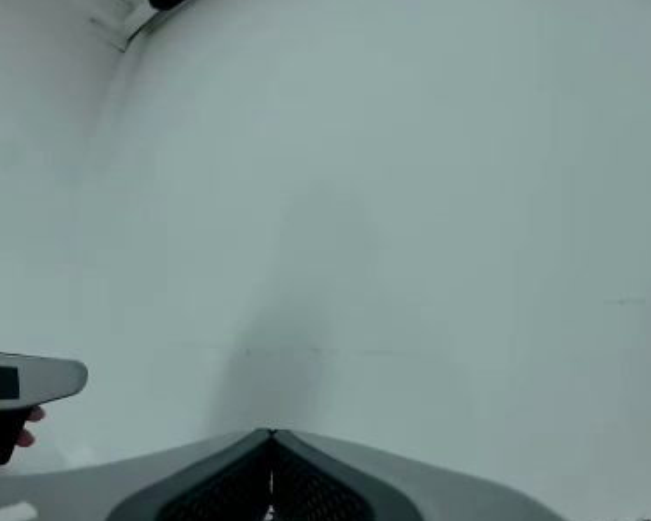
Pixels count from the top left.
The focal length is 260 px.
Does the surface at x=263, y=134 lie farther from the camera than the surface at x=372, y=356?
Answer: Yes
I'm trying to figure out how much farther back the surface at x=178, y=161 is than the surface at x=365, y=215. Any idea? I need it in mm.
Answer: About 219mm
Any idea how far the surface at x=145, y=407 is from the surface at x=502, y=477? I need it in mm.
Answer: About 811mm
Which of the two, the surface at x=145, y=407 or the surface at x=502, y=477, is further from the camera?
Answer: The surface at x=145, y=407
Give me the range from the camera to the surface at x=444, y=321. I need it in mm.
Answer: About 393mm
